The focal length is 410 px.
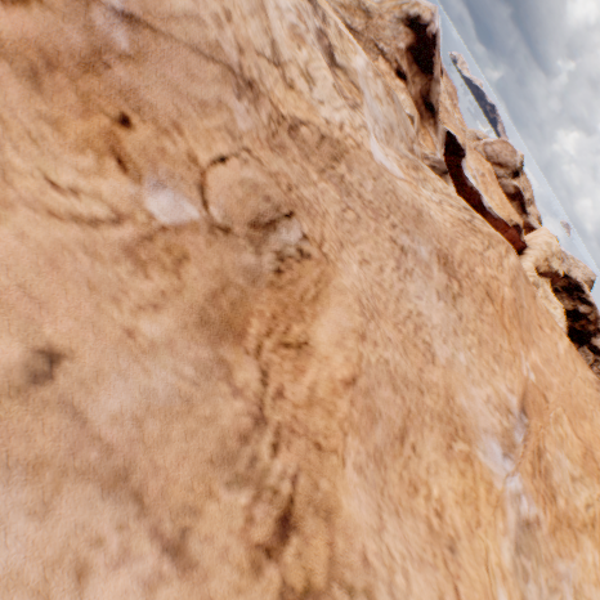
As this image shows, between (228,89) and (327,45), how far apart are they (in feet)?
15.7

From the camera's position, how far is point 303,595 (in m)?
3.34

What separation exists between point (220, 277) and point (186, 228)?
66 cm

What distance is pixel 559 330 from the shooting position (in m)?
11.0

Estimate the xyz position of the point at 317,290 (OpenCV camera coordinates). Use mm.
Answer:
(248, -126, 5713)

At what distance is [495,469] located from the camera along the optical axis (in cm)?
653

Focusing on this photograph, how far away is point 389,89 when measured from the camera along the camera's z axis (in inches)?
482

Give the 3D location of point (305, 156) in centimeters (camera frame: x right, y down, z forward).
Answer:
(10, -233, 677)

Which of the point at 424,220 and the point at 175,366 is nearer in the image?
the point at 175,366

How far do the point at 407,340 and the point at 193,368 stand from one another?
13.1ft

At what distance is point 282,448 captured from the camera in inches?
159

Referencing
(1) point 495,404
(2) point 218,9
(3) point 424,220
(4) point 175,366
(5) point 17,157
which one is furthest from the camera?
(3) point 424,220

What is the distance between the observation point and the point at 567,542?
7153 mm

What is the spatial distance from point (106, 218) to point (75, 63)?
4.90 feet

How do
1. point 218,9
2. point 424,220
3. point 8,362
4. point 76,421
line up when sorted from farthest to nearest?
point 424,220 > point 218,9 > point 76,421 > point 8,362

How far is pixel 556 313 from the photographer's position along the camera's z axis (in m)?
39.4

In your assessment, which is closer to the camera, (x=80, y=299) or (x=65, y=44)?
(x=80, y=299)

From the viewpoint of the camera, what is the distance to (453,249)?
8.88 m

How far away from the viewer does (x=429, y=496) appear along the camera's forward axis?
542 centimetres

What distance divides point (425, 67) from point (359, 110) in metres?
13.1

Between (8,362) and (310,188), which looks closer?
(8,362)

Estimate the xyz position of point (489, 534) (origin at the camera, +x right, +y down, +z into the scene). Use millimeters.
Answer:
(2754, 3406, 5855)

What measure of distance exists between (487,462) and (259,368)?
14.5 feet
